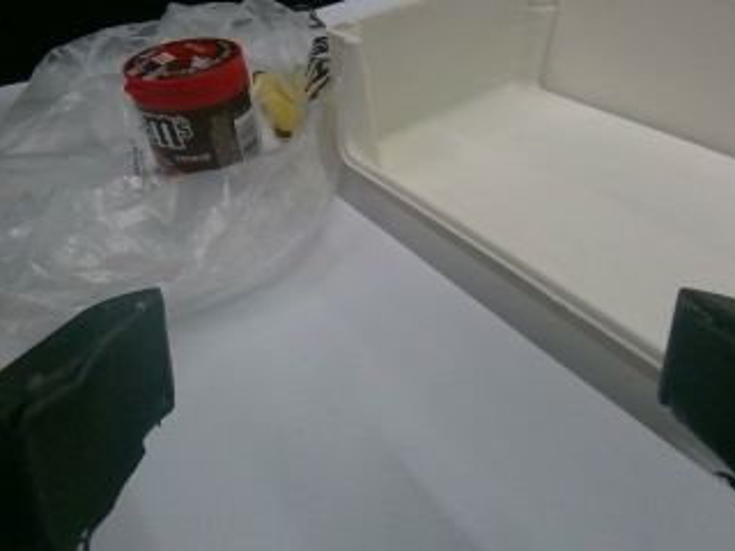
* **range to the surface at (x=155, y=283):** 0.210 meters.
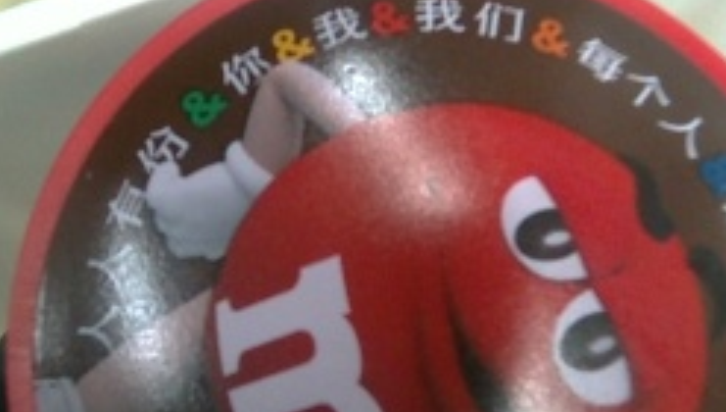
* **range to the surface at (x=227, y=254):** 0.044 meters.
